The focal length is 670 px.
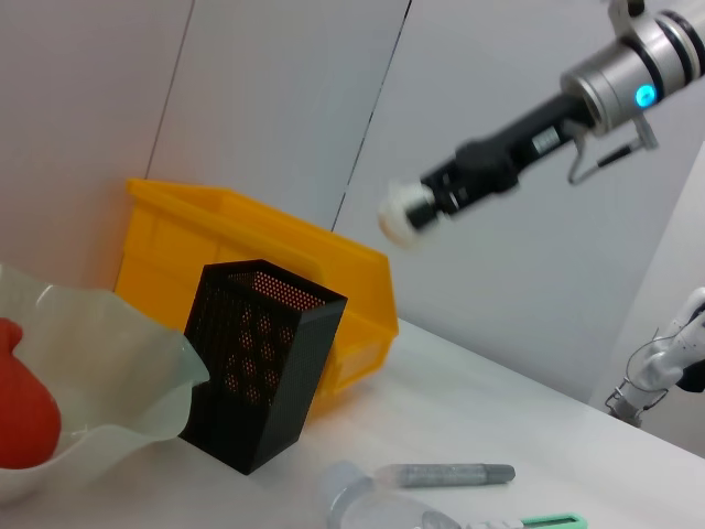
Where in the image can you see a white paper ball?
(402,213)

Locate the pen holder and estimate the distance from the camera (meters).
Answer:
(258, 376), 0.398 meters

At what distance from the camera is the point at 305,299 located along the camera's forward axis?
0.46 m

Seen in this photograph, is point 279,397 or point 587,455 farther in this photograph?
point 587,455

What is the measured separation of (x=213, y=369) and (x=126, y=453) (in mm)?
98

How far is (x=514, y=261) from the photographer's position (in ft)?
2.82

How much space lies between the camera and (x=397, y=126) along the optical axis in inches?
35.26

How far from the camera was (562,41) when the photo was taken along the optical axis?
81.6 centimetres

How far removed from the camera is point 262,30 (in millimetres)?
637

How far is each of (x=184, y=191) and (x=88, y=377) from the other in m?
0.21

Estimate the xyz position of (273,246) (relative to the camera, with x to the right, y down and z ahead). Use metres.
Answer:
(-0.052, -0.015, 0.487)

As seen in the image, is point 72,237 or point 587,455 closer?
point 72,237

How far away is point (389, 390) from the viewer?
631mm

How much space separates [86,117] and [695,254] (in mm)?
2123

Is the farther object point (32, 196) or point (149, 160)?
point (149, 160)

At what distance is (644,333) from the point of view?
2.25 meters

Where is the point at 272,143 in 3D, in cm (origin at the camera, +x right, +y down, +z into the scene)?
(-7.8, -13.3, 72.2)

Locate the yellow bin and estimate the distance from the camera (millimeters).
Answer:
[221, 237], 507 millimeters

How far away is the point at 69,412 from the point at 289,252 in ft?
0.58

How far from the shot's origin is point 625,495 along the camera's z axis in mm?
577
